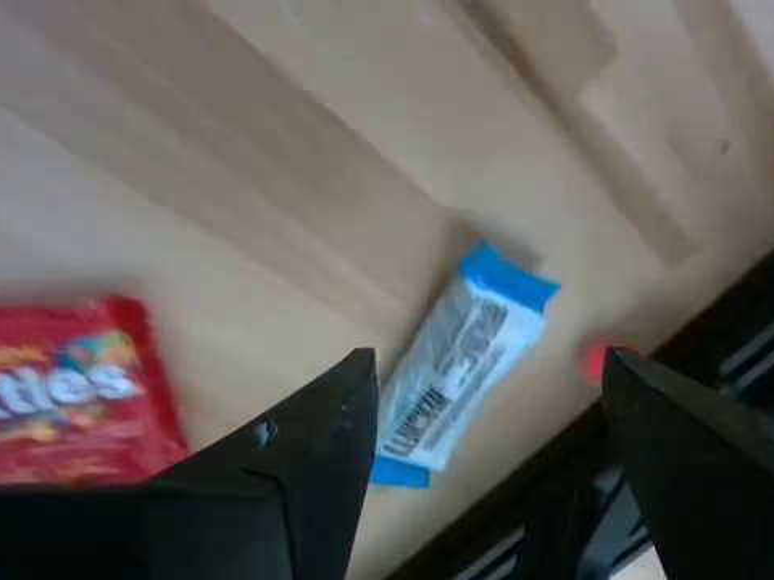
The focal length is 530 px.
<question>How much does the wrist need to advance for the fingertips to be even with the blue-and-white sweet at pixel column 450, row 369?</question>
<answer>Something like 1.7 in.</answer>
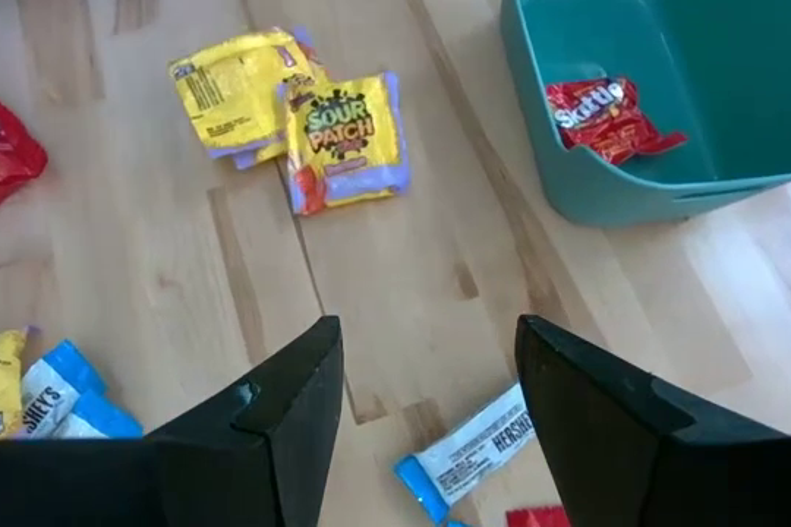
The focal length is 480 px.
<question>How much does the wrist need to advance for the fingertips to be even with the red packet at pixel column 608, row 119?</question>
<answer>Something like 8.2 in.</answer>
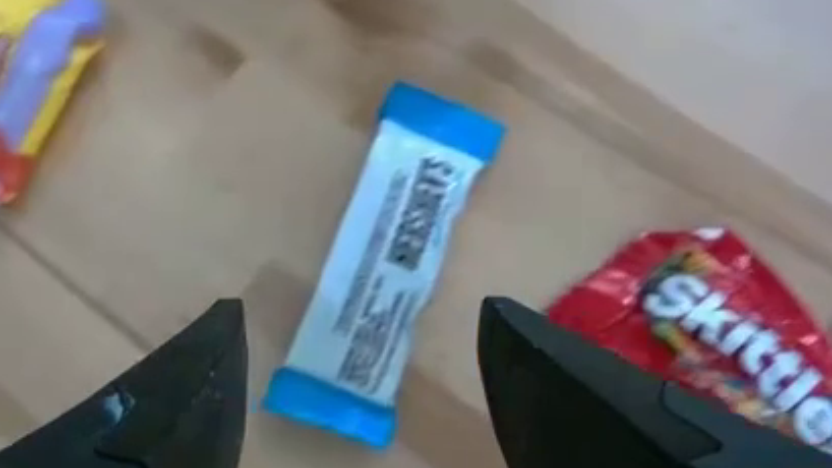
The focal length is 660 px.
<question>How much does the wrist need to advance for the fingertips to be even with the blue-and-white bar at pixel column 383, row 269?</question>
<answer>Something like 2.3 in.</answer>
